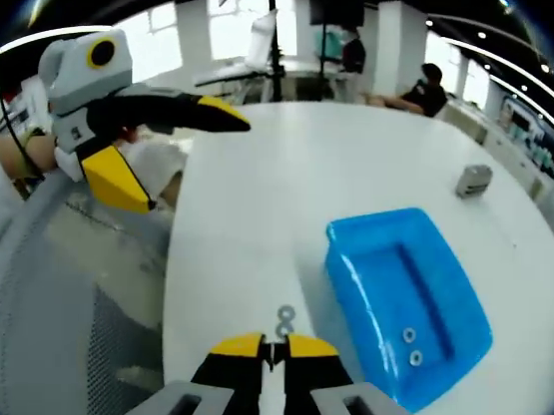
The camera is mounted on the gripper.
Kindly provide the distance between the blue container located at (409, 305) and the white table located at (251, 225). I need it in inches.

Estimated: 7.8 in.

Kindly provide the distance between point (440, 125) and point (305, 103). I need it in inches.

Estimated: 24.7 in.

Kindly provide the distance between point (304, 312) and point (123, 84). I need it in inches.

Estimated: 10.5 in.

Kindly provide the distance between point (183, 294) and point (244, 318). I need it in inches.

Estimated: 2.6 in.

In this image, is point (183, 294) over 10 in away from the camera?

nope

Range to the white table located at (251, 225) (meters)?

That's 0.248 m.

